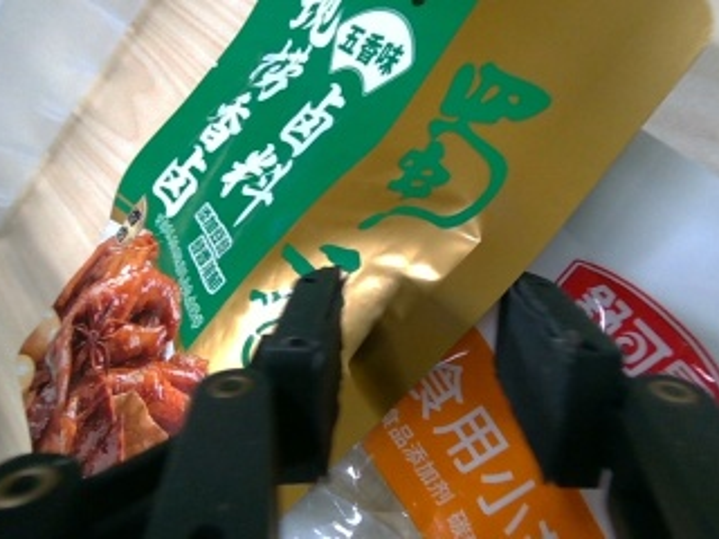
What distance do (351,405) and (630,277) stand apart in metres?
0.07

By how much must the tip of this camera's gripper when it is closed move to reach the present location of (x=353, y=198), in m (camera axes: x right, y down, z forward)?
(-0.013, -0.024, 0.008)

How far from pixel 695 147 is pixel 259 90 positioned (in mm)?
135

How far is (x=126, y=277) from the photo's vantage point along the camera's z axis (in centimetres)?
17.9

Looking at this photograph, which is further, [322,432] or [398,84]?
[398,84]

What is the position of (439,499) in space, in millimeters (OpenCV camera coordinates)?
(18, 51, 108)

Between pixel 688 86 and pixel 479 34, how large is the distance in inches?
2.51

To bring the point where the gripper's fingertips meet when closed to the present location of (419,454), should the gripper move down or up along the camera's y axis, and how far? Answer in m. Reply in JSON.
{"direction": "down", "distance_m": 0.035}

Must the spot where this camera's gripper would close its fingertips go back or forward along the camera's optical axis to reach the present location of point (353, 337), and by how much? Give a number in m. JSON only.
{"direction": "back", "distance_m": 0.018}

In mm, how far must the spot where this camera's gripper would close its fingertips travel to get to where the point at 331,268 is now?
22

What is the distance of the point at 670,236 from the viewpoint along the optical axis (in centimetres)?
10.0

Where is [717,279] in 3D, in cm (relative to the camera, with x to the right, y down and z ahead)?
(6.9, 0.2, 9.2)

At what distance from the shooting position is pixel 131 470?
0.210 feet

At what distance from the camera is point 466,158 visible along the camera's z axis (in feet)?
0.31

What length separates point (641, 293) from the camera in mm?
101

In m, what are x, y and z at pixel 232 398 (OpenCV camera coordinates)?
(-0.017, 0.017, 0.066)

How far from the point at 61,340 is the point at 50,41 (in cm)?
12.3

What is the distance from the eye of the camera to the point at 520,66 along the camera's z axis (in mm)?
91

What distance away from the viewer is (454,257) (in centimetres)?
8.9

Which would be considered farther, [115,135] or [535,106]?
[115,135]

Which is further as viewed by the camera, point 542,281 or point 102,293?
point 102,293

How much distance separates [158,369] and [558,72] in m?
0.13

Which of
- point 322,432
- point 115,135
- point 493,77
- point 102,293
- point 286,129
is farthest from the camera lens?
point 115,135

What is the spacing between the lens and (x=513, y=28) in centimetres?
9.4

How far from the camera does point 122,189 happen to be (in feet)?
0.65

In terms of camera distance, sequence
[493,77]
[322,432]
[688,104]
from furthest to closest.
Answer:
[688,104] > [493,77] > [322,432]

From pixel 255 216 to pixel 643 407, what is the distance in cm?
11.3
